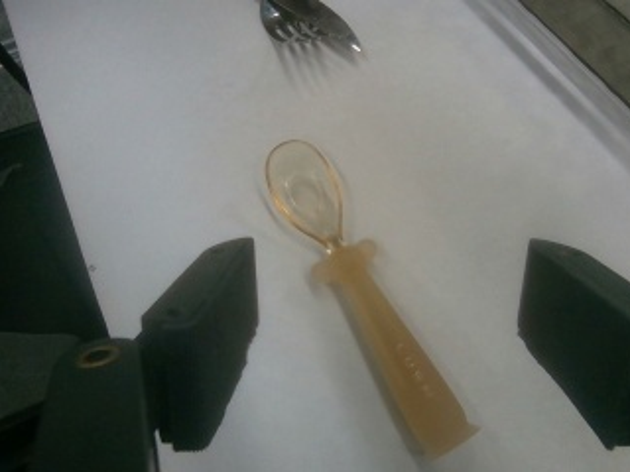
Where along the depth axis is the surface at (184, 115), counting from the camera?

0.211 meters

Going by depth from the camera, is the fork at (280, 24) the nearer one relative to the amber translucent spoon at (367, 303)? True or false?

false

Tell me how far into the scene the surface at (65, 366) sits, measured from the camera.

0.065 meters

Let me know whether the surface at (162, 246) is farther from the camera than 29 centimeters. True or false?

false

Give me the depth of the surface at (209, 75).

0.220 meters

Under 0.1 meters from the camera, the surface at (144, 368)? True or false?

true

